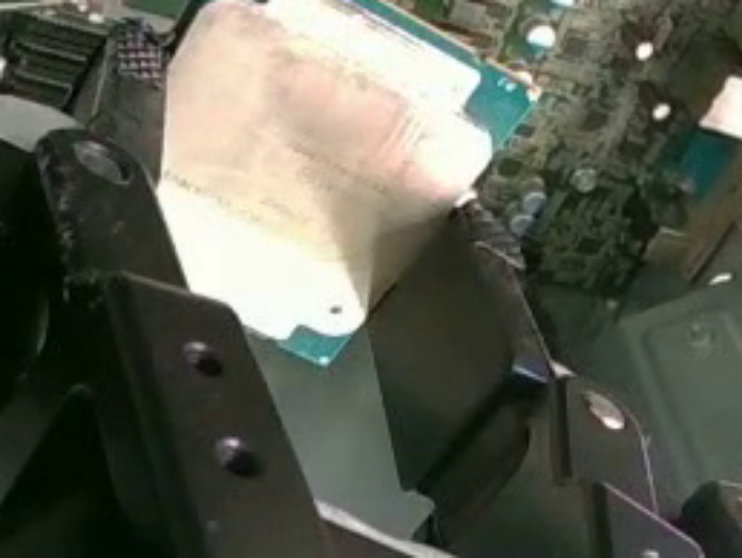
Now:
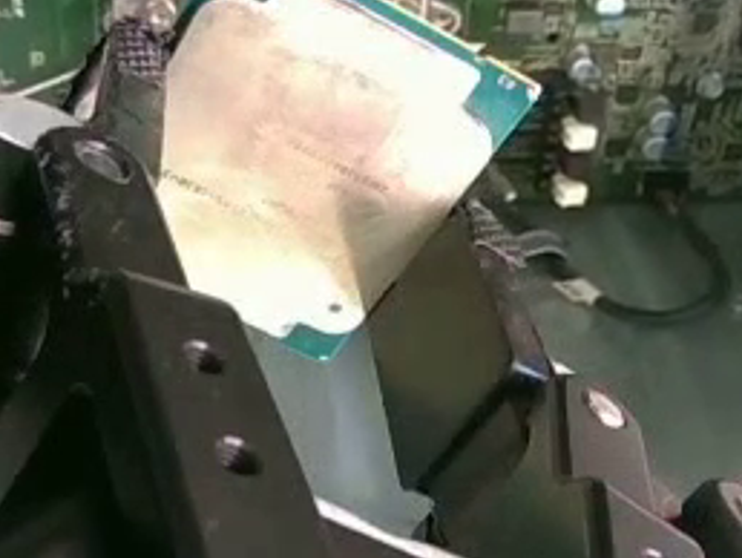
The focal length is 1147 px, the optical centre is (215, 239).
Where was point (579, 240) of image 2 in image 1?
hidden
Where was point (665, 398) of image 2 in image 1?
hidden
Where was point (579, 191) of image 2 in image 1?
hidden
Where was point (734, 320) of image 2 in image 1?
hidden
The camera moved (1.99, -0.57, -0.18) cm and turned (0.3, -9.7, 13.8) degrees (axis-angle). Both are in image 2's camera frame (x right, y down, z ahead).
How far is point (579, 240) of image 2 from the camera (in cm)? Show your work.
Match in image 1: hidden, so can't triangulate
Depth ≈ 35.1 cm
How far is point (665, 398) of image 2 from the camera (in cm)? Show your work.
Match in image 1: hidden, so can't triangulate
Depth ≈ 29.7 cm
